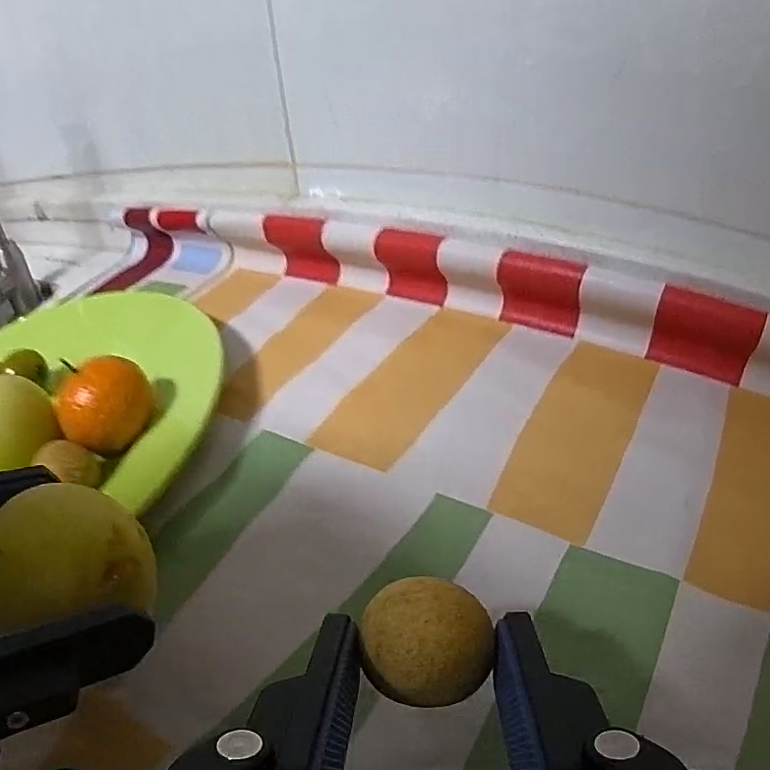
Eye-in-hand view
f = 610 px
Within the frame, could more equal-width items be lined up side by side to the right of the large fruit at (62, 557) than to its left?
A) yes
B) no

A

If I exchange the positions of the large fruit at (62, 557) and the small round tan fruit at (425, 642), which way does the large fruit at (62, 557) travel in this photo, left or right?
A) right
B) left

A

In photo terms, if a rope tied to the plate at (180, 362) is pulled leftwards, does the plate at (180, 362) move away from the centre or toward the centre?
A) away from the centre
B) toward the centre

A

